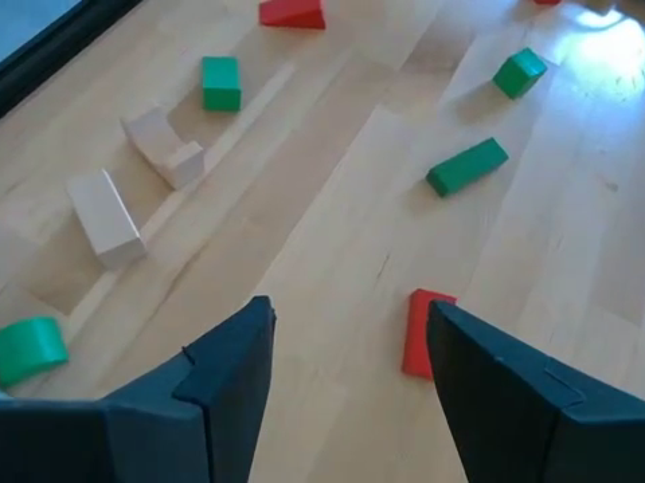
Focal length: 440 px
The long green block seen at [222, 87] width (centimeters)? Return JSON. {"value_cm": 3}
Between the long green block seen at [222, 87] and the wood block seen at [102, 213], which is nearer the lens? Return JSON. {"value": "wood block"}
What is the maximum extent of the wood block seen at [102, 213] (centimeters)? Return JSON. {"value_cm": 7}
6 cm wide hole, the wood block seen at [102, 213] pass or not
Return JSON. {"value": true}
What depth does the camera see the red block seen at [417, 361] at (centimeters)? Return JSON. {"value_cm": 30}
